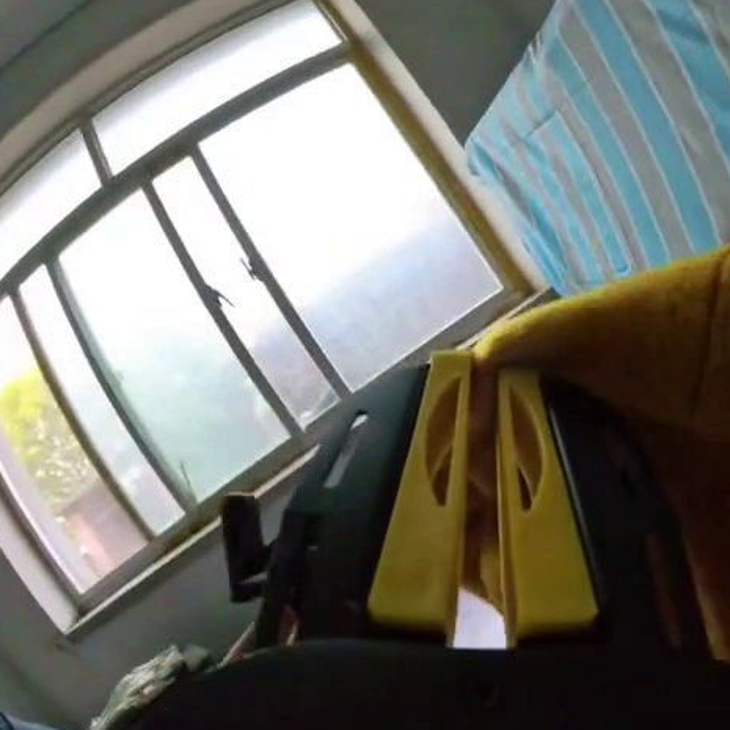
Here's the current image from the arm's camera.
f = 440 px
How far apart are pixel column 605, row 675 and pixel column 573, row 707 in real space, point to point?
roughly 0.6 cm
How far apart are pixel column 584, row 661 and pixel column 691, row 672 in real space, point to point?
roughly 1.5 cm
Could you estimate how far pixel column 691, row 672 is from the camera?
roughly 3.8 cm
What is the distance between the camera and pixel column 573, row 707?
roughly 3.9 cm
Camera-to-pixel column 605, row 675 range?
roughly 4.1 cm
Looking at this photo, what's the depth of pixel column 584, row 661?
roughly 4.4 cm
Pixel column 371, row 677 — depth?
roughly 4.8 cm
